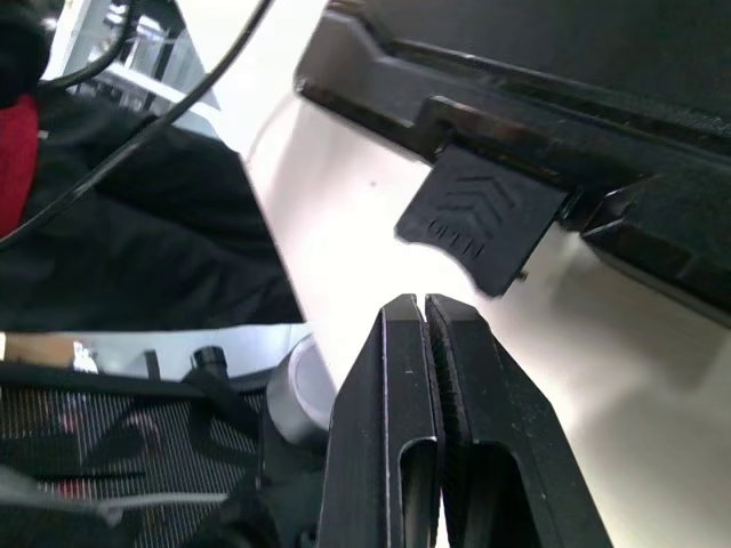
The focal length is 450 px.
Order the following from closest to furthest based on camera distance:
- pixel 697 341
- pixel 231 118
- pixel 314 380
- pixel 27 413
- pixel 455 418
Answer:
pixel 455 418 → pixel 697 341 → pixel 231 118 → pixel 314 380 → pixel 27 413

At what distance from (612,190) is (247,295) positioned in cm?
87.8

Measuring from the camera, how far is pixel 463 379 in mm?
66

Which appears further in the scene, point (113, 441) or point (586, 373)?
point (113, 441)

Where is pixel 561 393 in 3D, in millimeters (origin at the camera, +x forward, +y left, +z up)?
(106, -47, -28)

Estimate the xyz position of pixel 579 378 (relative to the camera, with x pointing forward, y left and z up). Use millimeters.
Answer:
(104, -51, -24)

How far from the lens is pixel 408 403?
0.063m

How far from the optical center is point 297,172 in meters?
0.201

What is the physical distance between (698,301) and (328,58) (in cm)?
12.2

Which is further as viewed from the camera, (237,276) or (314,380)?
(237,276)

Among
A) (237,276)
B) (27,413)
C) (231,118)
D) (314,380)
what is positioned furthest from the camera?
(237,276)

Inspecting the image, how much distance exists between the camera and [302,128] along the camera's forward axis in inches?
8.07

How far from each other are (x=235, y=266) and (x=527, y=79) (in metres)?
0.838

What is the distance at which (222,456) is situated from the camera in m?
0.545

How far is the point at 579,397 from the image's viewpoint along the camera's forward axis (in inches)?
4.06

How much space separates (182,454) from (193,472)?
24 mm

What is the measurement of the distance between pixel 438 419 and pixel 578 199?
0.053m

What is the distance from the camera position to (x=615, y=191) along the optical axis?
8.0cm

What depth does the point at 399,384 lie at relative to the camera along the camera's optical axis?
66 mm

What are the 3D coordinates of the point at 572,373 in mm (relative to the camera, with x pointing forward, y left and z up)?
(105, -50, -23)

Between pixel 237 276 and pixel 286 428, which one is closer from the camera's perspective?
pixel 286 428

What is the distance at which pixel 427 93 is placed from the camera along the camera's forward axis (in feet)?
0.365

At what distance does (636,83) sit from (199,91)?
198 millimetres
